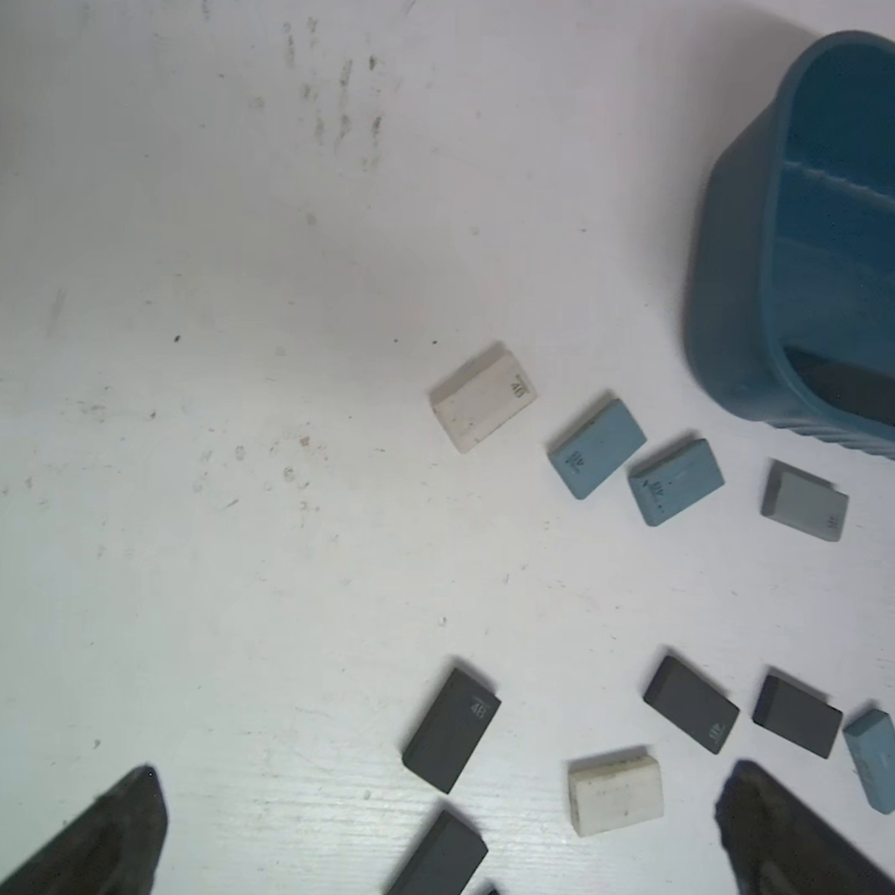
Query: What is the real-world size of the white eraser at x=614, y=793 at its longest? I need it in mm. Use a full sentence.
Result: The true length of the white eraser at x=614, y=793, not its pixel size, is 45 mm.
Query: How far away does the dark eraser at x=458, y=717 sit from the point where this was shot? I need it in mm. Use a full sentence.
Result: The distance from the camera to the dark eraser at x=458, y=717 comes out to 249 mm.
Query: How far away from the viewer does the black eraser at x=681, y=693 sit? I need it in mm. Use a full sentence.
Result: Seen from the camera, the black eraser at x=681, y=693 lies at a depth of 276 mm.
Query: Compute the depth of the white eraser at x=614, y=793 in camera coordinates. I need it in mm. Use a full sentence.
Result: The white eraser at x=614, y=793 appears at a camera distance of 265 mm.
